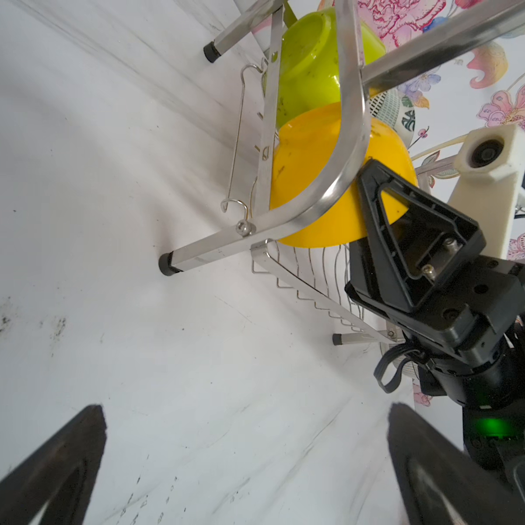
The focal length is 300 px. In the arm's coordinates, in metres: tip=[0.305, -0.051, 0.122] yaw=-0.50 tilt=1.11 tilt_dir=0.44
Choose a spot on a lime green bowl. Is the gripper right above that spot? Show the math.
Lime green bowl: at (308, 90)
Where the gripper would land: (82, 402)
Gap right in the image ~ 0.092 m
Gap up in the image ~ 0.213 m
Image right, in the arm's axes = (cos(yaw), sin(yaw)) = (cos(-0.50), sin(-0.50)) = (0.878, -0.479)
Image up, in the arm's axes = (-sin(yaw), cos(yaw)) = (0.479, 0.878)
Move = gap right * image right + gap up * image up = 0.092 * (0.878, -0.479) + 0.213 * (0.479, 0.878) = (0.183, 0.143) m
New position = tip + move = (0.305, -0.051) + (0.183, 0.143) = (0.488, 0.092) m
Distance to move = sqrt(0.183**2 + 0.143**2) = 0.232 m
Lined up (within 0.02 m)? 0.232 >= 0.02, so no
